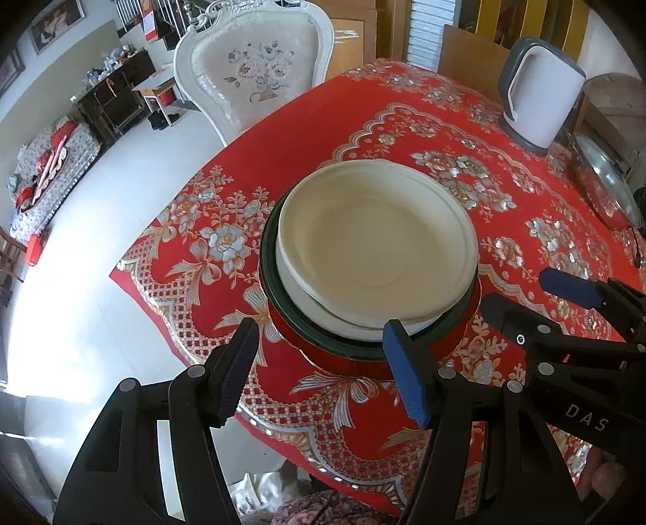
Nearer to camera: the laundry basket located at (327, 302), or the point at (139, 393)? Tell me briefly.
I can't spot any laundry basket.
